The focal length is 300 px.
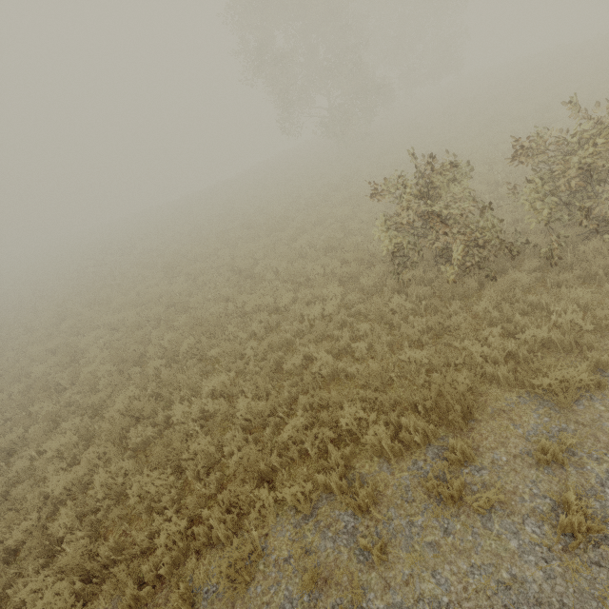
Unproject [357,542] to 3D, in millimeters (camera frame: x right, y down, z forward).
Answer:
(666, 3007, 3842)

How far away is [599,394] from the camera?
13.9ft

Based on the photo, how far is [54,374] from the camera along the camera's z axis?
35.6 ft

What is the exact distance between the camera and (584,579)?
2963mm

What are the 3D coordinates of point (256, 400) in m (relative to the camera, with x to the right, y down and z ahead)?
(-0.99, 1.97, 6.27)

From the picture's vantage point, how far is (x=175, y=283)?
14.5 m

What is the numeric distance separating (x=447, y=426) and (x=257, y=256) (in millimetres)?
9634

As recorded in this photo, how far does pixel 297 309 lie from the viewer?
8562 millimetres

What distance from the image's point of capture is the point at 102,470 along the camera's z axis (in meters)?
5.84

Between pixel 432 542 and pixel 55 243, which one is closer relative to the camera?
pixel 432 542

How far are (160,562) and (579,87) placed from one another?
24287 mm

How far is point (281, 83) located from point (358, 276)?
63.4 feet

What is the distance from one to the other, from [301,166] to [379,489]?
2588cm

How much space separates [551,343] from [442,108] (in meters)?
27.0

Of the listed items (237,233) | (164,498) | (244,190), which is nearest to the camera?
(164,498)

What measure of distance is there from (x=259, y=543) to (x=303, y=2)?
92.4ft

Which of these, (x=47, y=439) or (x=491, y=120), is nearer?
(x=47, y=439)

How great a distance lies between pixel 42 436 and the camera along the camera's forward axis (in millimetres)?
7473

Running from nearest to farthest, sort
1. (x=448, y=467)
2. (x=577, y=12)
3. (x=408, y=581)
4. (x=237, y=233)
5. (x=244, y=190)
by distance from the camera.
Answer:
(x=408, y=581) → (x=448, y=467) → (x=237, y=233) → (x=244, y=190) → (x=577, y=12)

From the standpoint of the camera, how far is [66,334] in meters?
13.9

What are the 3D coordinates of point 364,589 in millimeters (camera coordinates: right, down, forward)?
(687, 3239, 3461)

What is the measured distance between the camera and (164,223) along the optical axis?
92.0 feet

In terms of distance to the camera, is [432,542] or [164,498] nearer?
[432,542]
